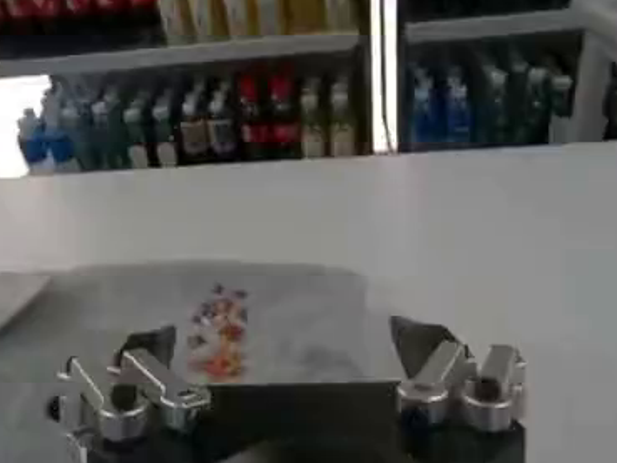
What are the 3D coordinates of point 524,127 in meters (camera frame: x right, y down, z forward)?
(0.482, -0.234, 1.267)

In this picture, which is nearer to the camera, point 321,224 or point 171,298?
point 171,298

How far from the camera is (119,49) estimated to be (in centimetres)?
120.8

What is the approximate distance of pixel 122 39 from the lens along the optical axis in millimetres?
1219

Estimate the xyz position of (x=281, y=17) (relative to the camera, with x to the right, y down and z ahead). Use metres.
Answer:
(-0.059, -0.460, 1.175)

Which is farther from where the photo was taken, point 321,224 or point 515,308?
point 321,224

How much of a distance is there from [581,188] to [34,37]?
48.50 inches

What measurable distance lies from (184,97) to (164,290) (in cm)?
111.6

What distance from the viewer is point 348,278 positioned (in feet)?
1.241

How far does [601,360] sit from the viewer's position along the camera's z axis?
30.7cm

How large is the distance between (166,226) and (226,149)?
89.7cm

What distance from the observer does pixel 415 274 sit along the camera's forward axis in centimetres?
37.8

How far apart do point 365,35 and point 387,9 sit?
7.4cm

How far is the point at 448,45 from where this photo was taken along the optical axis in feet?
4.491

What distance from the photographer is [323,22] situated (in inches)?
46.44

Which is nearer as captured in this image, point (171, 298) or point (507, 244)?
point (171, 298)

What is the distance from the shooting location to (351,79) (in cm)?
136.4

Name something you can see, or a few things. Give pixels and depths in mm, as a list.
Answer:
- shirt [149, 311]: 350 mm
